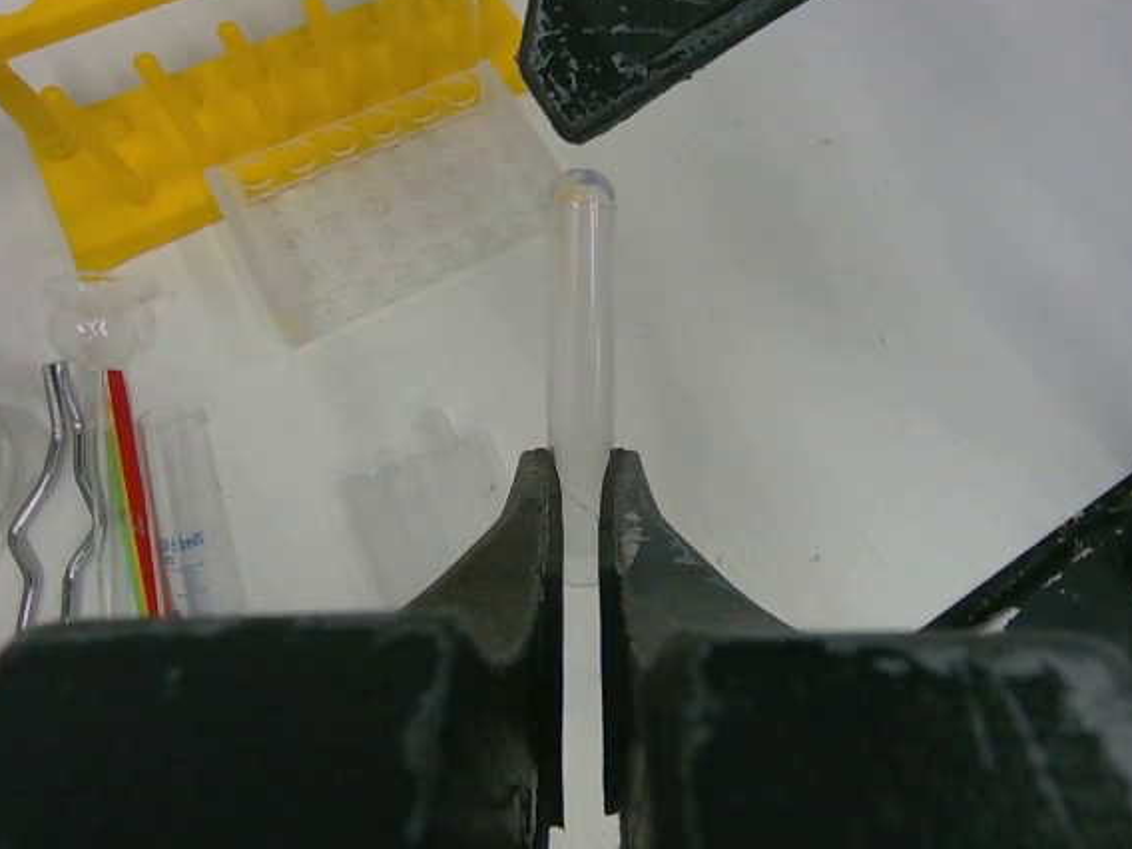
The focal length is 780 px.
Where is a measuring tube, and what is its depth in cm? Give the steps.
Position in the image: (190, 515)
Edge pixels: (155, 519), (221, 506)
Apparent size = sqrt((221 - 155)^2 + (519 - 506)^2) = 67 px
Physical size: about 2.5 cm
Distance from the camera = focal length * physical size / apparent size = 780 * 2.5 / 67 = 29.1 cm
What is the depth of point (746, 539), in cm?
31.5
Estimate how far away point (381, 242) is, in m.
0.35
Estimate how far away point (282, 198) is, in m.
0.35
